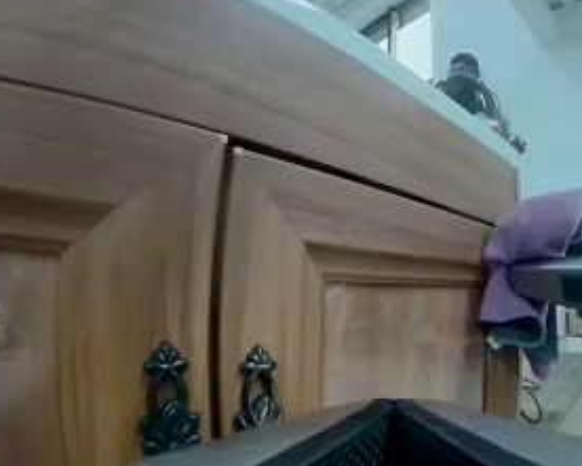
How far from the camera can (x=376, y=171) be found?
16.6 centimetres

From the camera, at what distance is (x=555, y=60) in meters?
1.74

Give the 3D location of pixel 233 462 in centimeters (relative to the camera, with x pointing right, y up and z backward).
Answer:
(-1.7, -5.5, -7.0)

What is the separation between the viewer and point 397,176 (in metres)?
0.17

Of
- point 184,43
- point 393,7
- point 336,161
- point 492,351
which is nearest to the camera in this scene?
point 184,43

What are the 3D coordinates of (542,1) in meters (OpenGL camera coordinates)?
(1.693, 1.763, -1.550)

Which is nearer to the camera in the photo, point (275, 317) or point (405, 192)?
point (275, 317)

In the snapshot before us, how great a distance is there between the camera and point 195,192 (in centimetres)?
11.9

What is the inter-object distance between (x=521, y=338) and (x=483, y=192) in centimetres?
12.4

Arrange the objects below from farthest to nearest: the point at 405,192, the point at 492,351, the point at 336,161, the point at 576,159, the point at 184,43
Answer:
the point at 576,159
the point at 492,351
the point at 405,192
the point at 336,161
the point at 184,43

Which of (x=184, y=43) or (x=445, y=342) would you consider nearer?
(x=184, y=43)

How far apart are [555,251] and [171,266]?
23.9 centimetres

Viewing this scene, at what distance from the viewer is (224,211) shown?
12.4 cm

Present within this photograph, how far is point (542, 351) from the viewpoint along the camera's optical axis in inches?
7.87

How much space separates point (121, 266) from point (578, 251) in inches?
11.32

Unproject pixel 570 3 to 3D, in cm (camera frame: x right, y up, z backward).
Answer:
(206.3, 192.6, -158.6)

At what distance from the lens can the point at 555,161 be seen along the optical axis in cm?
172.3

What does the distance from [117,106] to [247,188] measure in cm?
5.6

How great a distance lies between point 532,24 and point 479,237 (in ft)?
8.94

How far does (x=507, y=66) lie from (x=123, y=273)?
9.969 feet

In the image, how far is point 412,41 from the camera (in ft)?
11.52

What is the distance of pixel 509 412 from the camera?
223 millimetres
